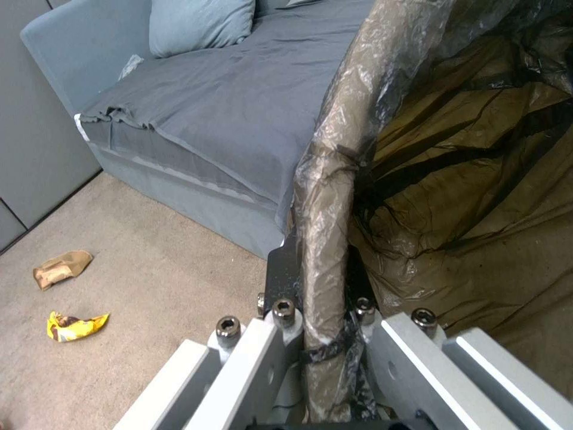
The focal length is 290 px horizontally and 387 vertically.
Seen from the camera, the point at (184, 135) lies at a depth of 60.3 centimeters.
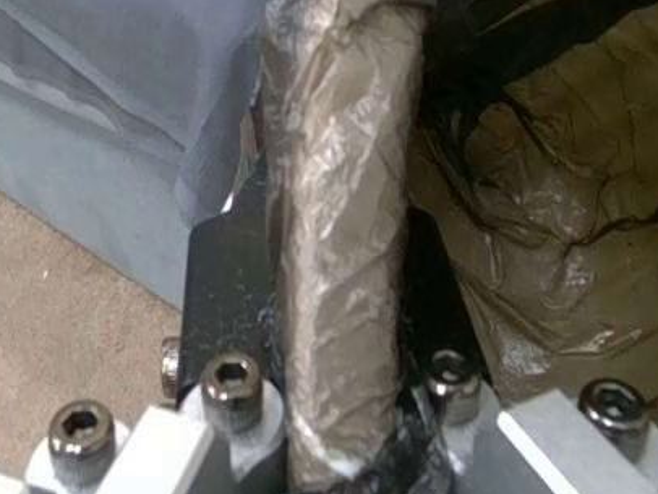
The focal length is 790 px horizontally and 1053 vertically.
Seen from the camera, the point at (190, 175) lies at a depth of 44.4 centimeters.
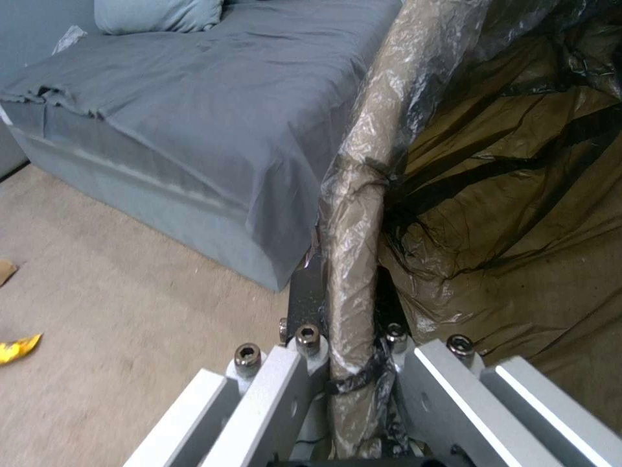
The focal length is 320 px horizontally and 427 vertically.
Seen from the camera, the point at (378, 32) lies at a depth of 72.9 centimeters.
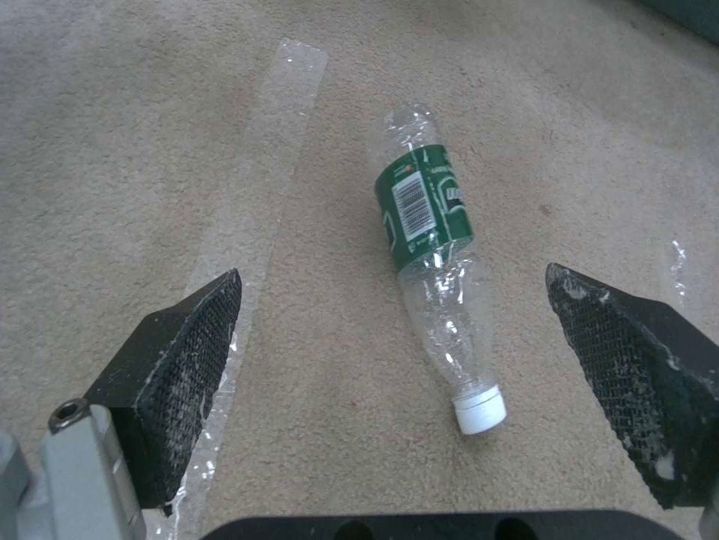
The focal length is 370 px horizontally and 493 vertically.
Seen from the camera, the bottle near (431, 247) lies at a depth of 24.4 centimeters.
